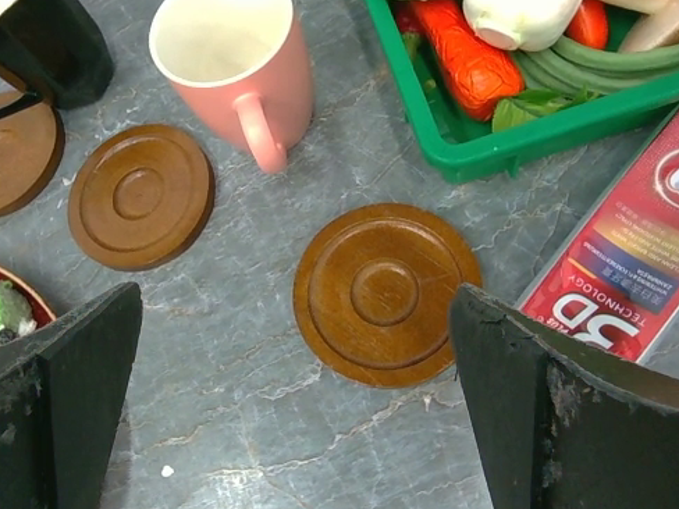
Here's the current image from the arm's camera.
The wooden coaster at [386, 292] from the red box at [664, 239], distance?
143 millimetres.
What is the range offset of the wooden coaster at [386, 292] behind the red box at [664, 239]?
48 millimetres.
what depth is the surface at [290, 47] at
287 millimetres.
